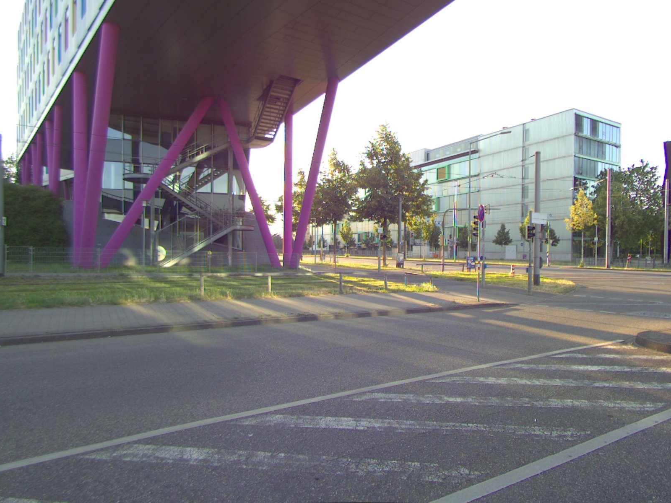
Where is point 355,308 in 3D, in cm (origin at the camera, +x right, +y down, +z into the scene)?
(54, 147, 1103)

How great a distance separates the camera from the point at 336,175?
49514mm

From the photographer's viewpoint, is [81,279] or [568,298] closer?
[568,298]

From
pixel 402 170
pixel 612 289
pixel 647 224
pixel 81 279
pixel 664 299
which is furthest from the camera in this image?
pixel 647 224

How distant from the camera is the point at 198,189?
35.7 metres

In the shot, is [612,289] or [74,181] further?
[74,181]

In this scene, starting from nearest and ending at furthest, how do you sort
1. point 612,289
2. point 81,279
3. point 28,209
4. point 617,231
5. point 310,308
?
point 310,308 → point 612,289 → point 81,279 → point 28,209 → point 617,231

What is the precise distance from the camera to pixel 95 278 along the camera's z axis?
1968 centimetres

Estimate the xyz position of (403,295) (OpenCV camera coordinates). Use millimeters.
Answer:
(2329, 1450, 13958)

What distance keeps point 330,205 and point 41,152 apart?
93.8ft

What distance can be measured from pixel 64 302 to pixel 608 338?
12.3 meters

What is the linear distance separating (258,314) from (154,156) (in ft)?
77.8

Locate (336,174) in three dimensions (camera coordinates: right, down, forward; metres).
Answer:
(0.12, -8.87, 49.54)

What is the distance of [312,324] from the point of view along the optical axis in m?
9.13

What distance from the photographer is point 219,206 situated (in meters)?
33.2

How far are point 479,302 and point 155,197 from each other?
2960 cm

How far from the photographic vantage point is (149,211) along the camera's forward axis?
3062 centimetres

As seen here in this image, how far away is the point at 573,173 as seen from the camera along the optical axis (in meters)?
71.4

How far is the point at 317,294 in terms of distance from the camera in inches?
540

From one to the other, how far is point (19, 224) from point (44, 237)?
187 cm

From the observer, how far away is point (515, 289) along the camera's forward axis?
17931mm

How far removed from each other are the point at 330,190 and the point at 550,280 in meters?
30.7
